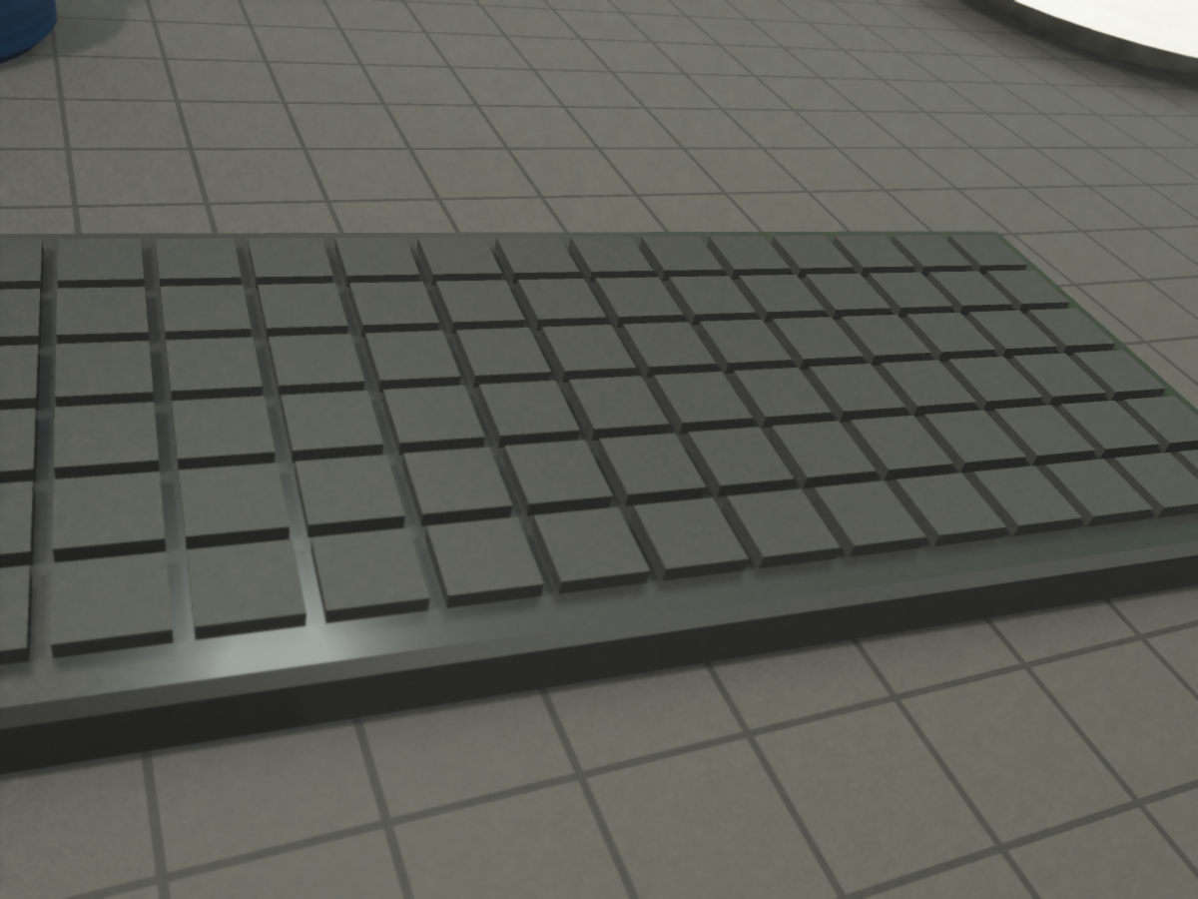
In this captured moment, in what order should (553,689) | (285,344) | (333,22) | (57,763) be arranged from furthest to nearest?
(333,22) > (285,344) > (553,689) > (57,763)

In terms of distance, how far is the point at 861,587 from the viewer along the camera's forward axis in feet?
0.664

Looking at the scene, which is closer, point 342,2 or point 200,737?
point 200,737

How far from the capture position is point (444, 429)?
0.211 m

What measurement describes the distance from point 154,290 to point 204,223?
2.20 inches

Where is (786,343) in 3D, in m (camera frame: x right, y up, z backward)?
(0.043, 0.024, -0.260)

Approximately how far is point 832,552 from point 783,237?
0.119 metres

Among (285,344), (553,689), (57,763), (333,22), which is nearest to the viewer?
(57,763)

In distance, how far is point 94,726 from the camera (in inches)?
6.21

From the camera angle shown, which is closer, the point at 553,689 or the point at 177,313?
the point at 553,689

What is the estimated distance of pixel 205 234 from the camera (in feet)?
0.829

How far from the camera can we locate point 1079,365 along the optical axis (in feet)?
0.910

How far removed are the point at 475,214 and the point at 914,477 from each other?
0.148 m

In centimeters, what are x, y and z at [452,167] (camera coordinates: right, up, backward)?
(-4.3, 8.3, -33.2)

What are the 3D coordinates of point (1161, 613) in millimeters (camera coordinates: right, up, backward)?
(117, -34, -234)

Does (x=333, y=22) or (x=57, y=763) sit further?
(x=333, y=22)

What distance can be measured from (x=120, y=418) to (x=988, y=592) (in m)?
0.162

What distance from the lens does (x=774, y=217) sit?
1.135 ft

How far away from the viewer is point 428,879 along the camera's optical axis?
0.524 ft

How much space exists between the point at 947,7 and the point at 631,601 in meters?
0.486

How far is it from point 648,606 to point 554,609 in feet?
0.053

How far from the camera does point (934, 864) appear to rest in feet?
0.581

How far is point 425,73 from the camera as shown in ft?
1.253
